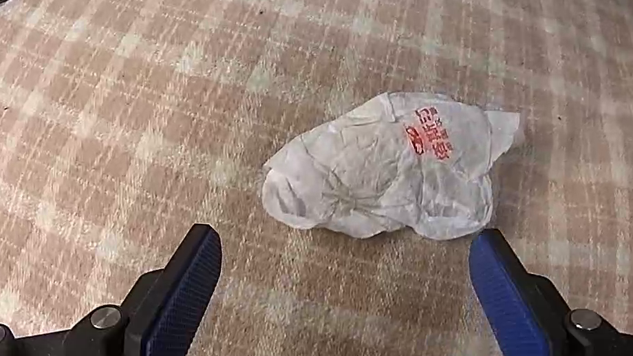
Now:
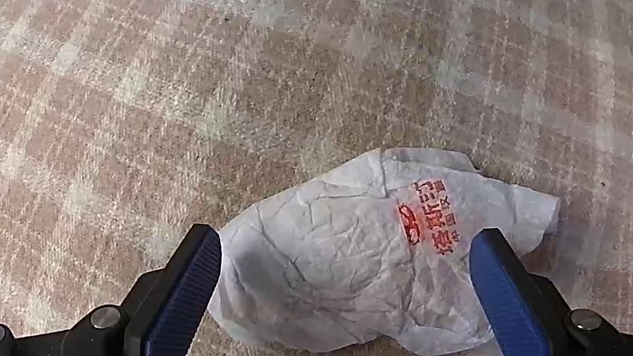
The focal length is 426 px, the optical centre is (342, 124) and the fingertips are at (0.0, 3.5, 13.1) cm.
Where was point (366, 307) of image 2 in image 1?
[389, 203]
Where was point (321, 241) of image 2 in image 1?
[352, 154]
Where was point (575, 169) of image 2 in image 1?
[535, 107]
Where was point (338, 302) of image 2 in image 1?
[368, 200]
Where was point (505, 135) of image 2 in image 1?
[477, 85]
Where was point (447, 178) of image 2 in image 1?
[438, 106]
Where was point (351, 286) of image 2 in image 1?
[377, 187]
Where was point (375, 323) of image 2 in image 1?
[398, 215]
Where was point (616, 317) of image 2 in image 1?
[588, 215]
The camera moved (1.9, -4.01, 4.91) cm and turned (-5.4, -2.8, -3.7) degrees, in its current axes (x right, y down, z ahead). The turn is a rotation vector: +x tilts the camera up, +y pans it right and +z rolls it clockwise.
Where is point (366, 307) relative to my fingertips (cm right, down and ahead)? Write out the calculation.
Same point in image 1: (389, 203)
Lens distortion: too large to triangulate
Depth by eye ≈ 12.6 cm
Right of the camera ≈ 0.8 cm
Down from the camera ≈ 5.8 cm
Offset = (right, down, depth) - fingertips = (0.8, 5.8, 12.6) - (0.0, 3.5, 13.1) = (0.8, 2.3, -0.5) cm
Would the fingertips close on that exact spot? no
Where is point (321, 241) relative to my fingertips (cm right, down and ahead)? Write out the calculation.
Same point in image 1: (352, 154)
Lens distortion: small
Without the rotation = (352, 154) rotated by (5.4, 2.8, 3.7) degrees = (372, 115)
Disparity in y = 115 - 241 = -126 px
Pixels from centre = 115 - 124 = -9 px
Depth = (focal length · move down - pixels from centre · move ahead) / disparity = (426 · (-4.01) - (-9) · 4.91) / (-126) = (-1708.26 - (-44.19)) / (-126) = -1664.07 / (-126) = 13.2 cm
Right of the camera = (x - centre x) · depth / focal length = (321 - 342) · 13.2 / 426 = -0.7 cm
Down from the camera = (y - centre y) · depth / focal length = (241 - 124) · 13.2 / 426 = 3.6 cm
Offset = (right, down, depth) - fingertips = (-0.7, 3.6, 13.2) - (0.0, 3.5, 13.1) = (-0.7, 0.1, 0.1) cm
Would the fingertips close on that exact spot? yes
